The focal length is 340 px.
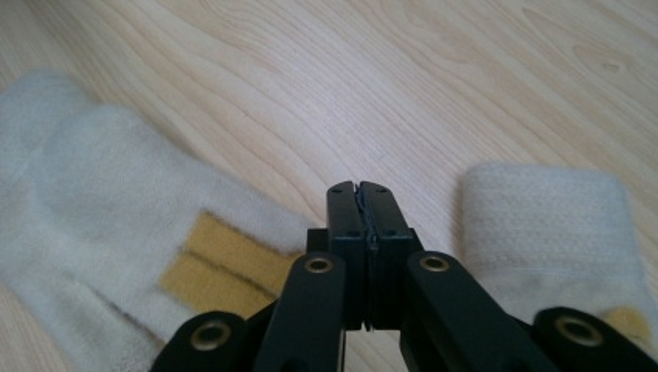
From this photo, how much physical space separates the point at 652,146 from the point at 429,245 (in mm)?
137

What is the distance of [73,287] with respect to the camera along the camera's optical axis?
0.138 m

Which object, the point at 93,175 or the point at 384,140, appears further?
the point at 384,140

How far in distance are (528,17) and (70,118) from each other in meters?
0.266

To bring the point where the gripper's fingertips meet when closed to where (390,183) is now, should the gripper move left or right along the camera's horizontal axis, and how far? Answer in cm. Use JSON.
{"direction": "right", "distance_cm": 2.2}

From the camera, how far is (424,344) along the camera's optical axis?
0.210ft

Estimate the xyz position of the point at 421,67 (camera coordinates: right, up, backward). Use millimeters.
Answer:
(55, 70, -198)

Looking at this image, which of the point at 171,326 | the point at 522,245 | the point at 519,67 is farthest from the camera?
the point at 519,67

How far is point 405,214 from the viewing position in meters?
0.165

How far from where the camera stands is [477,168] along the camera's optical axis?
0.526 feet

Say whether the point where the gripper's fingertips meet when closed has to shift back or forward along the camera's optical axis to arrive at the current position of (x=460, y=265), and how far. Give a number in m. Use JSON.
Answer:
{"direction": "back", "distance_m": 0.044}

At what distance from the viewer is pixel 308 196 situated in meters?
0.168

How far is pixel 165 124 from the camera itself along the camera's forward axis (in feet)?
0.598

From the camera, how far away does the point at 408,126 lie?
183 mm

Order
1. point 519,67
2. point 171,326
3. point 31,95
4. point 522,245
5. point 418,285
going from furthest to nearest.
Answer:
point 519,67
point 31,95
point 522,245
point 171,326
point 418,285

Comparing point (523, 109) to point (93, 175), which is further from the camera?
point (523, 109)

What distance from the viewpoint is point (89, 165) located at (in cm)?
14.2

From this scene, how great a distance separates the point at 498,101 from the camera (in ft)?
0.622

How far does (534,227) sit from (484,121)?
0.067m

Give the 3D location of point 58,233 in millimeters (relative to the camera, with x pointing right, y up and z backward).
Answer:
(-114, -20, -142)

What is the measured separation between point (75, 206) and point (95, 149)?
0.026 m

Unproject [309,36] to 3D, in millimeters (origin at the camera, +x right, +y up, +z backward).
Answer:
(-12, 92, -206)

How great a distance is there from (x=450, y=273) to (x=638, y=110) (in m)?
0.201

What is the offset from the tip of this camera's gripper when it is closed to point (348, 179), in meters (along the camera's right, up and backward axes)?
(0.001, 0.010, -0.059)

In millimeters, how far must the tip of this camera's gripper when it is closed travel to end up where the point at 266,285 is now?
47

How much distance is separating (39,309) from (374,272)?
0.148 m

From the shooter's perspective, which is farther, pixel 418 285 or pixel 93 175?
pixel 93 175
